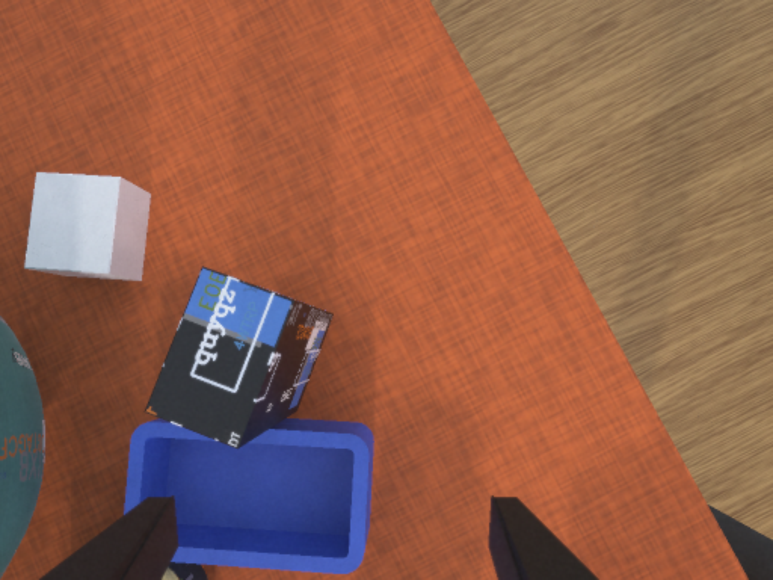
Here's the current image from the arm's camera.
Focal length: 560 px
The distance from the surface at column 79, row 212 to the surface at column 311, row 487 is 200 mm.
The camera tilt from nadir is 6 degrees.
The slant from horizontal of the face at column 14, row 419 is 83 degrees.
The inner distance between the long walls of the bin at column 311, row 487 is 54 mm.
